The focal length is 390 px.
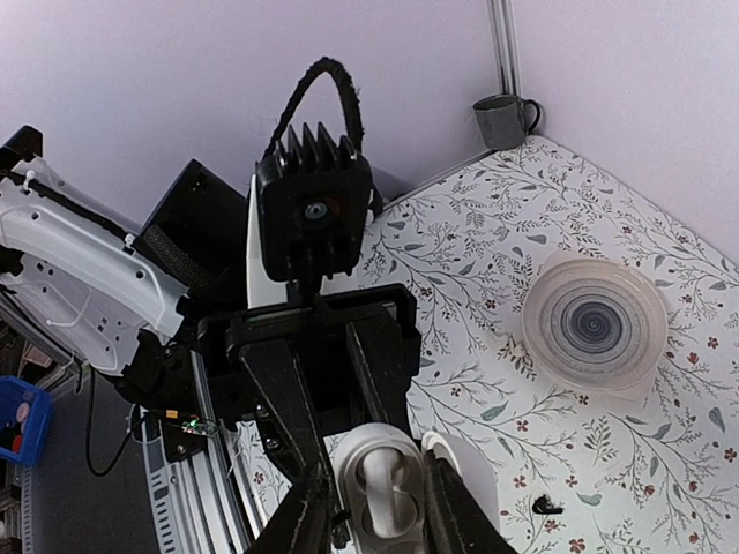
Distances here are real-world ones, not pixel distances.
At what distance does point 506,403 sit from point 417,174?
0.486 m

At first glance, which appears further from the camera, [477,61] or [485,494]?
[477,61]

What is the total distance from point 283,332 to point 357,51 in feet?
1.781

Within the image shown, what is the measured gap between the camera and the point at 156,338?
1.487ft

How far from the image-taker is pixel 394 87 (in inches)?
24.16

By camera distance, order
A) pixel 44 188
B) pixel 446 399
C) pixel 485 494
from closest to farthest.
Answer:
1. pixel 485 494
2. pixel 44 188
3. pixel 446 399

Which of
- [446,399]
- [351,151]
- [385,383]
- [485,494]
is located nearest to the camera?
[485,494]

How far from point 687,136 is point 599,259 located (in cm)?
22.4

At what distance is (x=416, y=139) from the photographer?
69.6 cm

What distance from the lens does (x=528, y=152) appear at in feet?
2.200

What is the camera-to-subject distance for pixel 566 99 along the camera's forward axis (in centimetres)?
58.3

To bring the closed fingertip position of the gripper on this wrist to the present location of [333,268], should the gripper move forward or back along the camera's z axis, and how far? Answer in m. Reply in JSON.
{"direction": "forward", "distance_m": 0.051}

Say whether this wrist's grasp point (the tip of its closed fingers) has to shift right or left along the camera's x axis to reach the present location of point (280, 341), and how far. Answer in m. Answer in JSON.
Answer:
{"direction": "left", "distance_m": 0.037}

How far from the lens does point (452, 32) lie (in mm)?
587

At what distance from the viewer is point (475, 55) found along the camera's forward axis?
633 mm

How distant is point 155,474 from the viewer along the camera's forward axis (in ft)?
1.472

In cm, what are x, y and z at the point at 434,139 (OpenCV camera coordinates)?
(12.1, -25.7, 71.2)

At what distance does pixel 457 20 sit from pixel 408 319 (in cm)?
61.6

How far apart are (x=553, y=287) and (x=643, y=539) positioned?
319 millimetres

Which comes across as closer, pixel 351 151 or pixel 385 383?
pixel 351 151

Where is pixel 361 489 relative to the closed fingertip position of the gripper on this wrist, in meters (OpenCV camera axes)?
(-0.004, 0.005, 0.000)

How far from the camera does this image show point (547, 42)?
541 mm

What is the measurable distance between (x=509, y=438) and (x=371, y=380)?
1.009ft

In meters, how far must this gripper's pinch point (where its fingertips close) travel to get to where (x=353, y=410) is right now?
0.073

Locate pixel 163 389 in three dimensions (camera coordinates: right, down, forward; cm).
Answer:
(-27.8, 15.4, 46.3)

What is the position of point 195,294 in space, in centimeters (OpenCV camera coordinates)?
(-11.3, 1.3, 23.8)

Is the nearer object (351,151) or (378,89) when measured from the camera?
(351,151)
